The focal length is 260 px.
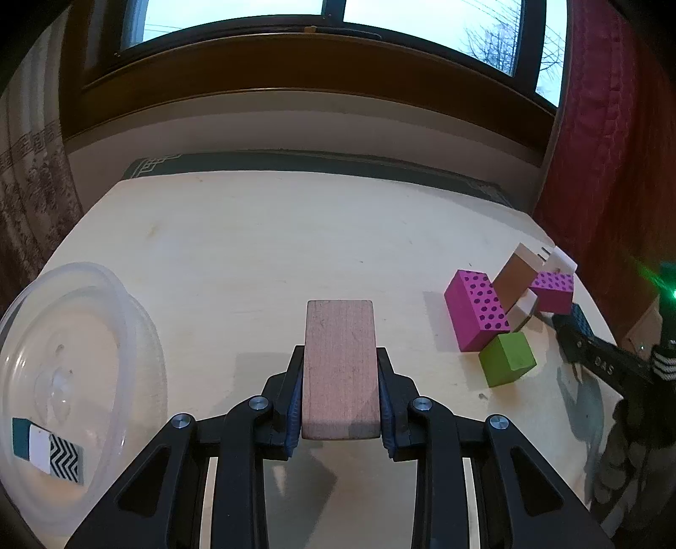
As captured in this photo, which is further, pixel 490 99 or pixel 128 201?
pixel 490 99

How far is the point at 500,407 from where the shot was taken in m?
0.145

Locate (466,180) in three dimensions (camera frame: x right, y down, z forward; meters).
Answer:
(0.260, -0.215, 0.449)

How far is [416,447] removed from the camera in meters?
0.063

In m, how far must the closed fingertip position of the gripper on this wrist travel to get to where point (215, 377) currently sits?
0.079

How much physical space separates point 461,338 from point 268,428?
15.7 centimetres

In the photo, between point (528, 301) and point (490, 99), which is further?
point (490, 99)

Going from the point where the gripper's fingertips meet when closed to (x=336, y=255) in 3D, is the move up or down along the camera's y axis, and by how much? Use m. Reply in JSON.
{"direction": "up", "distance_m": 0.062}

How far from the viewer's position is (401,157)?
0.447 meters

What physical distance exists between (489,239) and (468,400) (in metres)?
0.230

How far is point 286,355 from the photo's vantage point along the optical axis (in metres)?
0.160

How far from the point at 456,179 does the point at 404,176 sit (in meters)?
0.132

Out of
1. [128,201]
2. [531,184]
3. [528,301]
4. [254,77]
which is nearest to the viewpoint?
[528,301]

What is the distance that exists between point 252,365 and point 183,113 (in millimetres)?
467

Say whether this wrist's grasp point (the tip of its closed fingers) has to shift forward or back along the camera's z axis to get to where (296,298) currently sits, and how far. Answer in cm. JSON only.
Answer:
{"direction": "forward", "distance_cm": 6.3}

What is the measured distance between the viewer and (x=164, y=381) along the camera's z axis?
0.131 meters

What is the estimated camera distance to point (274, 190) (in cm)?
30.2

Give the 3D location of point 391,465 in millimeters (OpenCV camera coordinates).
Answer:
(30, 100, 118)

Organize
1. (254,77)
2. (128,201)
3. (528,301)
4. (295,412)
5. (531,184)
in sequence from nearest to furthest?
(295,412) → (528,301) → (128,201) → (254,77) → (531,184)

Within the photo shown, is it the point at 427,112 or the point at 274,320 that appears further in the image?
the point at 427,112

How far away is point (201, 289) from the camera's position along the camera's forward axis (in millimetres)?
187

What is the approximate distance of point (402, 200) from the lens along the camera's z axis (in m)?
0.324

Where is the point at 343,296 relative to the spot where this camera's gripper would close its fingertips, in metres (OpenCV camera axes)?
(0.004, -0.027, 0.070)

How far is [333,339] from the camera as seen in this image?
0.100 metres

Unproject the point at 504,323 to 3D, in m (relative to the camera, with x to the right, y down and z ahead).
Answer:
(0.120, 0.026, 0.160)

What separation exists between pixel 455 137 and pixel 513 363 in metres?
0.452

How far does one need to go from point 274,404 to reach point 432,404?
0.169 ft
